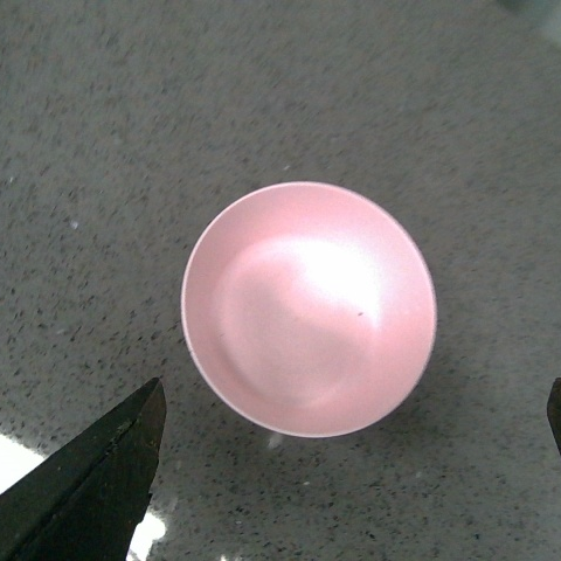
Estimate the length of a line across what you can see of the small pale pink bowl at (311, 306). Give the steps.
Physical span: about 12.1 cm
Opposite edges: (181, 309), (435, 309)
Span in the image = 435 - 181 = 254 px
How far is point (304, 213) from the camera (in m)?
0.247
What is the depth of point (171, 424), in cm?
23.2
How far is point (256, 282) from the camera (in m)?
0.258
